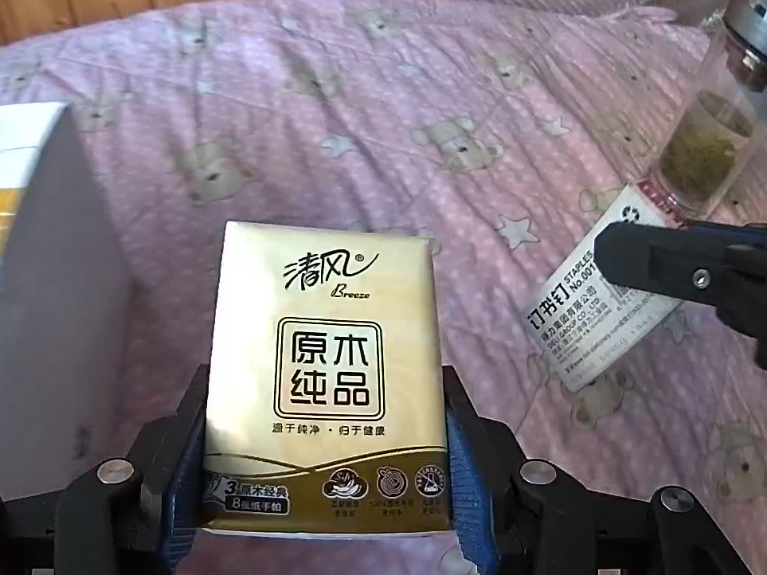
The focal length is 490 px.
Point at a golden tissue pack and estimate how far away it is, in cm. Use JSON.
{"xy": [326, 392], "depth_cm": 10.0}
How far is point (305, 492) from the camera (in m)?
0.090
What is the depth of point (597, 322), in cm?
14.4
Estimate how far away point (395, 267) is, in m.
0.117
